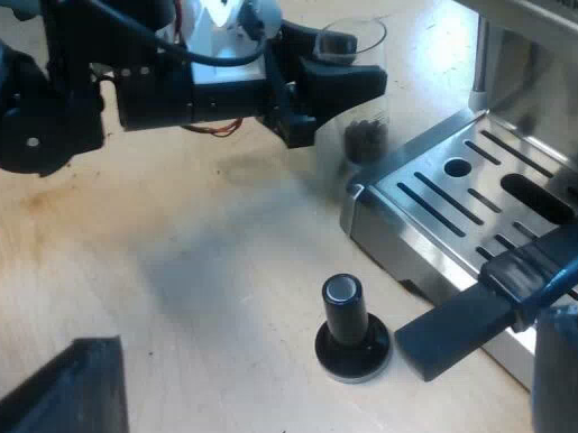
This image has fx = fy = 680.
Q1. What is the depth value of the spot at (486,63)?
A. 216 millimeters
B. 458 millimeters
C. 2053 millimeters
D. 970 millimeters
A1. B.

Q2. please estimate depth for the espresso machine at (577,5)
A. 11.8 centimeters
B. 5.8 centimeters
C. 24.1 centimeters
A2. C.

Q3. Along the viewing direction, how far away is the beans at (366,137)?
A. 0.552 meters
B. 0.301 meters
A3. A.

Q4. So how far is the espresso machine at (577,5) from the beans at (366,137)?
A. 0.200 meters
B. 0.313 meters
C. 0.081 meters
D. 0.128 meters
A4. B.

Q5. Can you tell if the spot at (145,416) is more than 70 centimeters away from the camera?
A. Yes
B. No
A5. B.

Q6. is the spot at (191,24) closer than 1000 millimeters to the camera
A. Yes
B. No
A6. A.

